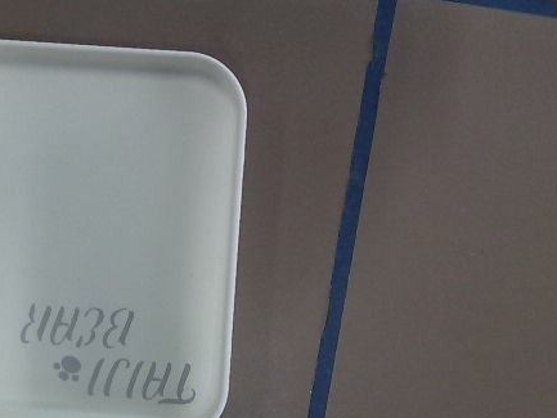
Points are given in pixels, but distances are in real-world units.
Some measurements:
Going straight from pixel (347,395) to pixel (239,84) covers 19.3 centimeters.
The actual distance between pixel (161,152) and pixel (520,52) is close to 21.3 centimeters.
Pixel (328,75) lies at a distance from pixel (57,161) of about 16.3 centimeters.
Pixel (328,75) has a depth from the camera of 34.1 centimeters.
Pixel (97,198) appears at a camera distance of 33.8 centimeters.
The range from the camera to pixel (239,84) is 33.4 centimeters.
